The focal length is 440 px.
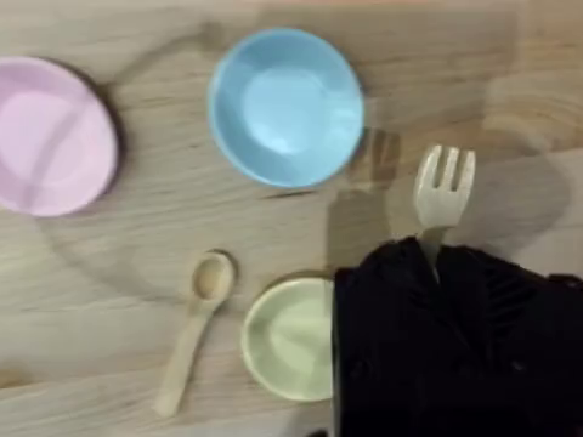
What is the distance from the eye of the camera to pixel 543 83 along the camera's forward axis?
0.235 m

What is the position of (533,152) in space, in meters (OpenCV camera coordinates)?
(0.139, -0.038, 0.244)

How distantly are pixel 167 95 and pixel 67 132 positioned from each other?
0.054m

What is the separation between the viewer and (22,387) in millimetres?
280

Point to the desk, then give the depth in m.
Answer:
(573,193), 0.249 m

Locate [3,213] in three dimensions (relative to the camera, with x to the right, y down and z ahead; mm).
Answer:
(-157, -3, 255)

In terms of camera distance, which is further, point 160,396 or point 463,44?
point 160,396

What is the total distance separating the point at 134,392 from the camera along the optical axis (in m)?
0.281

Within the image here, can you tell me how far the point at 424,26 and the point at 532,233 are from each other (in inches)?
5.34

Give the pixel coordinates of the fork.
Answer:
(440, 193)

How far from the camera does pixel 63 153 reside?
0.792 ft

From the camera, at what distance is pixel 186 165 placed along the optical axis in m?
0.248

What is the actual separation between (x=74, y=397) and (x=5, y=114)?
0.169m

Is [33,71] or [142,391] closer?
[33,71]

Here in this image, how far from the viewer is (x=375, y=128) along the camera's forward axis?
24.2cm

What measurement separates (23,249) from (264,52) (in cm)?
17.2

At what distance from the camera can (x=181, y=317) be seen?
269mm

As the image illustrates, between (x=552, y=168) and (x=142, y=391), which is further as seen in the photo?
(x=142, y=391)

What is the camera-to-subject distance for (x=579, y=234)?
25.4 cm
